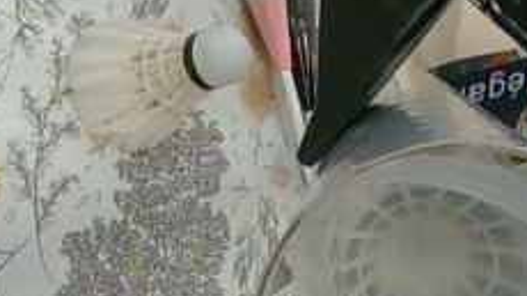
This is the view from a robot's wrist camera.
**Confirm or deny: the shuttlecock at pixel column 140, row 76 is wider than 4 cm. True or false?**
true

